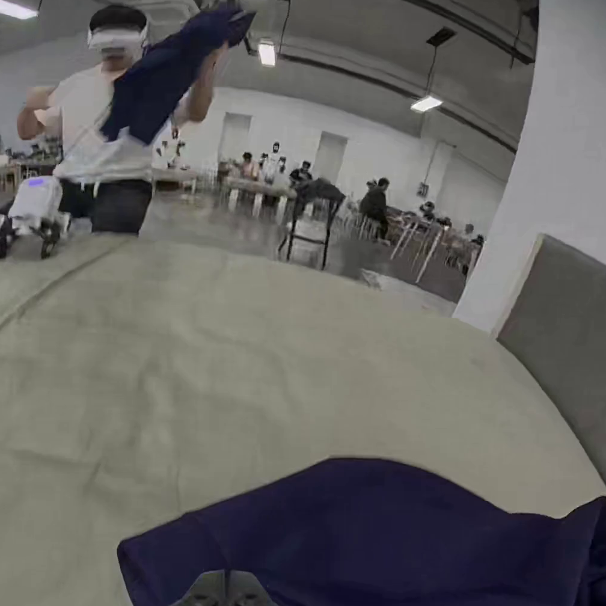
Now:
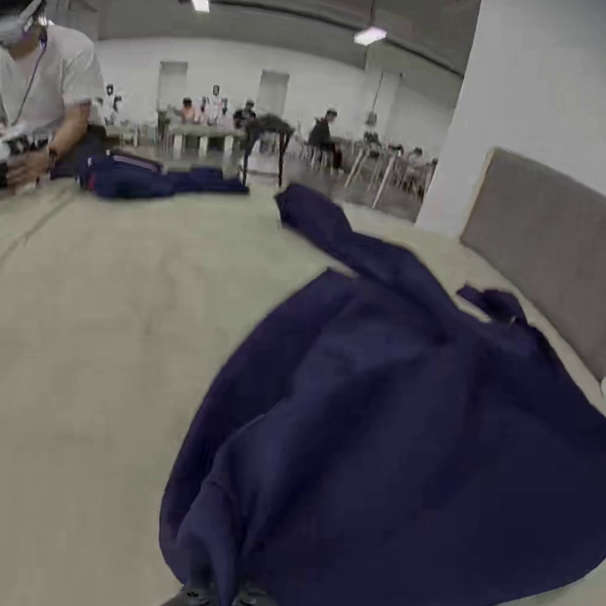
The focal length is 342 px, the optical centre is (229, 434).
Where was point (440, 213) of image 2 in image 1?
[481, 304]
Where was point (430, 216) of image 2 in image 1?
[470, 305]
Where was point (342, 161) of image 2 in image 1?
[389, 233]
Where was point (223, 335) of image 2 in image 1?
[171, 503]
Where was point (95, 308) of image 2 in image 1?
[48, 439]
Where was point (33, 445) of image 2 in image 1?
out of view
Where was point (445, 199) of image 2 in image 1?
[486, 288]
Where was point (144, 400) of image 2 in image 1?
[60, 584]
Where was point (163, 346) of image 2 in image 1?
[99, 512]
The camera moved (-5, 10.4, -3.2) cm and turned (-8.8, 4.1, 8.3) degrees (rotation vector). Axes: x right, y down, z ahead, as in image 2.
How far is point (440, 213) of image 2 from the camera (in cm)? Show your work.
In image 1: (481, 304)
Lens distortion: too large to triangulate
Depth by eye ≈ 105.2 cm
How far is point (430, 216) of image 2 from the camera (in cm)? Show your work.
In image 1: (470, 305)
Lens distortion: too large to triangulate
Depth by eye ≈ 111.7 cm
